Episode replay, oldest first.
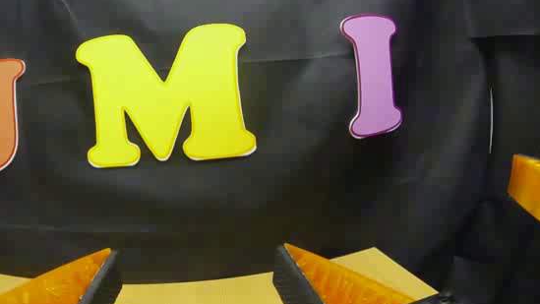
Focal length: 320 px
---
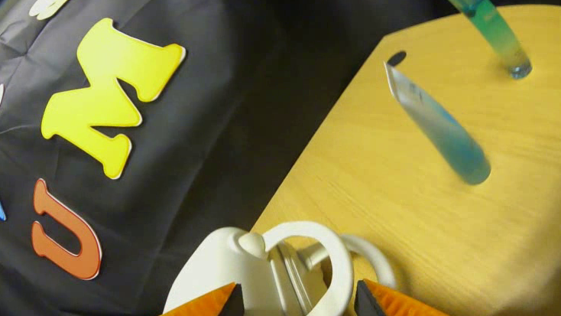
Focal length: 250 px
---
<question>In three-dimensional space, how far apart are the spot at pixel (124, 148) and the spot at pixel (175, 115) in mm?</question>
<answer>distance from the spot at pixel (124, 148) to the spot at pixel (175, 115) is roughly 138 mm</answer>
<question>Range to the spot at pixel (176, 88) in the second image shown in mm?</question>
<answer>The distance between the camera and the spot at pixel (176, 88) in the second image shown comes out to 434 mm.</answer>
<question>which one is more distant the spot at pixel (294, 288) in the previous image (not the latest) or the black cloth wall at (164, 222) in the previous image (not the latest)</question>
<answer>Measured from the camera, the farther of the spot at pixel (294, 288) in the previous image (not the latest) and the black cloth wall at (164, 222) in the previous image (not the latest) is the black cloth wall at (164, 222) in the previous image (not the latest).</answer>
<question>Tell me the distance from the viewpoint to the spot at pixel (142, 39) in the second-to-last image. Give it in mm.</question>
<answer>From the lens, the spot at pixel (142, 39) in the second-to-last image is about 511 mm away.</answer>
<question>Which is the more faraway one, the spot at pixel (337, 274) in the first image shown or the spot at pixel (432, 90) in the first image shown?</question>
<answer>Between the spot at pixel (337, 274) in the first image shown and the spot at pixel (432, 90) in the first image shown, the object deeper in the scene is the spot at pixel (432, 90) in the first image shown.</answer>
